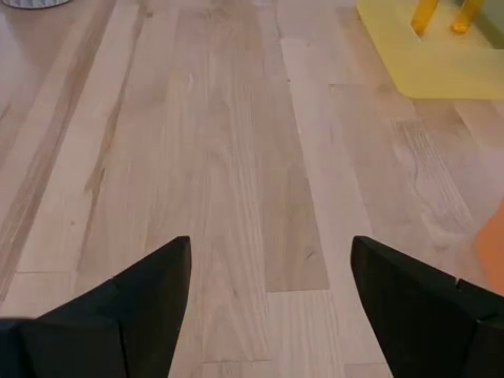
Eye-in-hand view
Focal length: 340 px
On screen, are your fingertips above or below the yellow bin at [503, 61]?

Below.

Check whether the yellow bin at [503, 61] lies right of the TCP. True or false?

True.

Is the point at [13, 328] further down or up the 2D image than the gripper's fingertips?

Down.

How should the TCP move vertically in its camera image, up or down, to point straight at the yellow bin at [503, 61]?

Up.

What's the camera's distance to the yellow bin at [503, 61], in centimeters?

35.0 centimetres.

